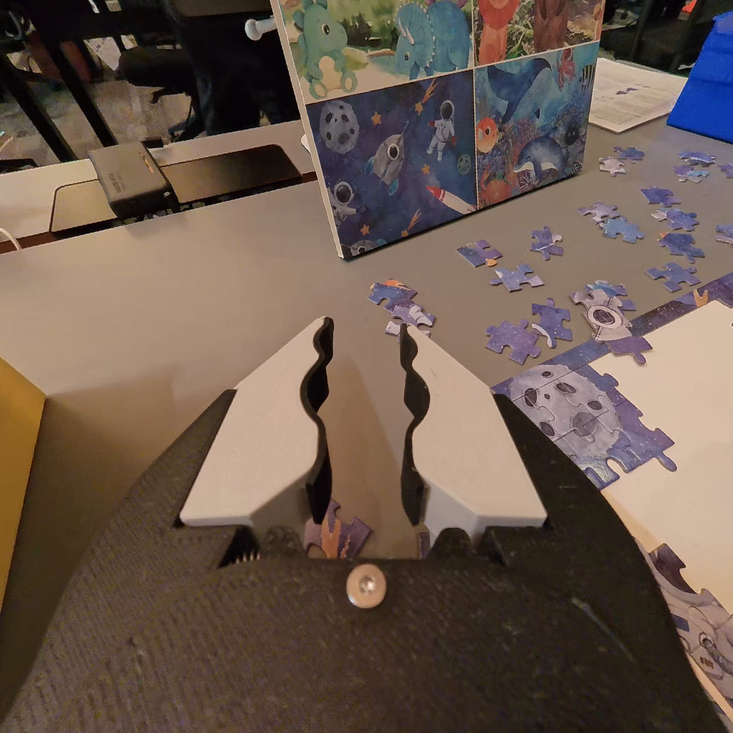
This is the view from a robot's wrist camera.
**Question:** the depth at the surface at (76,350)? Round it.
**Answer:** 24 cm

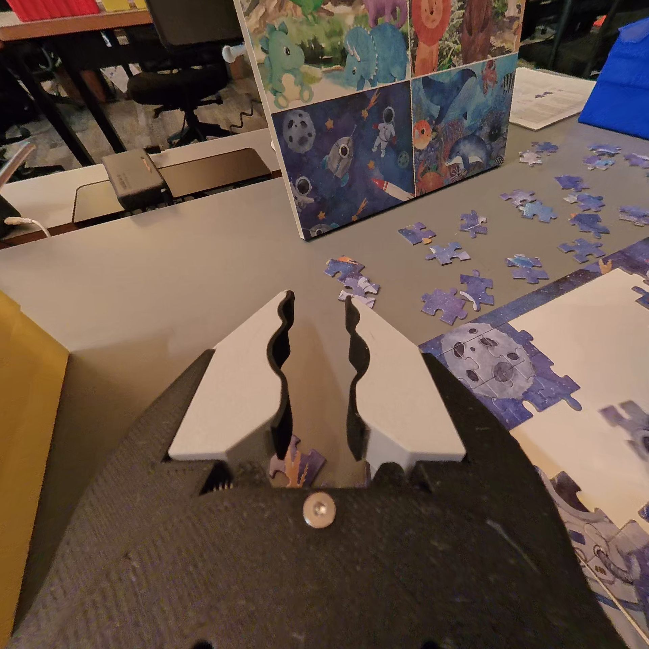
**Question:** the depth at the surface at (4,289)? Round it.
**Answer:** 27 cm

